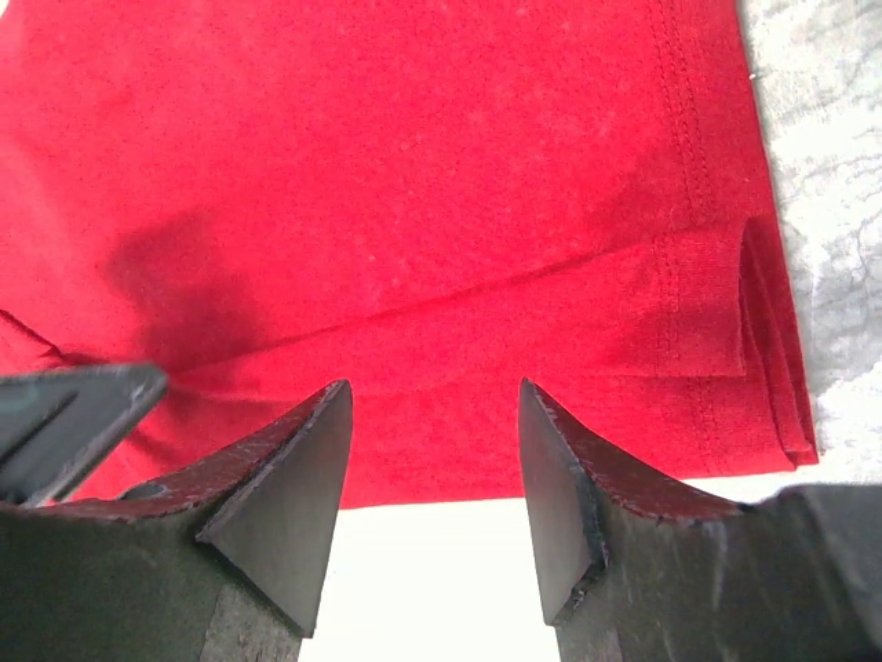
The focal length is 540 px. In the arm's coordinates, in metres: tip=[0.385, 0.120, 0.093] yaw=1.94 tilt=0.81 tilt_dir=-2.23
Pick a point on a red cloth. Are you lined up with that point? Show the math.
Red cloth: pixel (433, 203)
Where the gripper would land if lowered straight down: (534, 338)
Gap right in the image ~ -0.044 m
Gap up in the image ~ 0.052 m
Image right, in the arm's axes = (cos(yaw), sin(yaw)) = (cos(1.94), sin(1.94)) = (-0.361, 0.933)
Image up, in the arm's axes = (-sin(yaw), cos(yaw)) = (-0.933, -0.361)
Move = gap right * image right + gap up * image up = -0.044 * (-0.361, 0.933) + 0.052 * (-0.933, -0.361) = (-0.033, -0.060) m
New position = tip + move = (0.385, 0.120) + (-0.033, -0.060) = (0.352, 0.060) m
Length of the move = sqrt((-0.033)**2 + (-0.060)**2) = 0.068 m
Lined up (within 0.02 m)? 0.068 >= 0.02, so no
